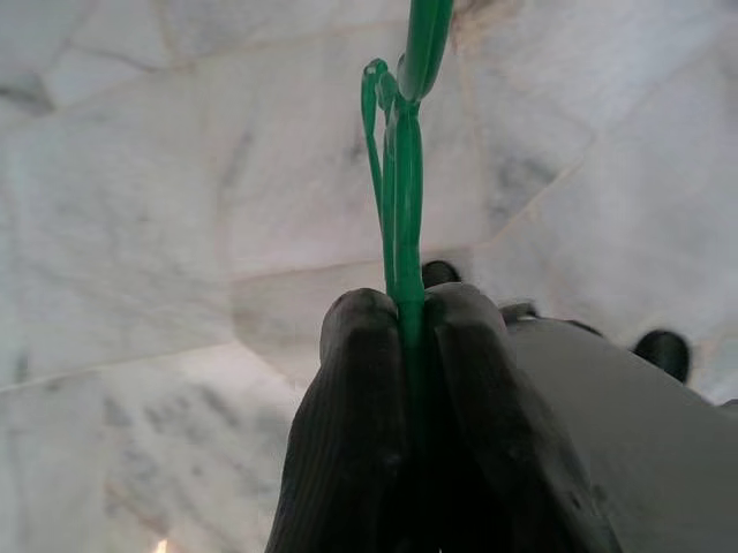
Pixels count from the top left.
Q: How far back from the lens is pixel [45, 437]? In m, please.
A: About 0.712 m
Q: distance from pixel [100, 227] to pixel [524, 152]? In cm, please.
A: About 61.4 cm
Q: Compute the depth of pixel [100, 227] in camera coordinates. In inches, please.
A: About 27.2 in
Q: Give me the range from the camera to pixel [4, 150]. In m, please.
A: About 0.720 m
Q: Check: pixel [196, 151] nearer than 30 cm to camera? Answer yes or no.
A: No
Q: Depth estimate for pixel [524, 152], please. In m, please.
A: About 0.619 m
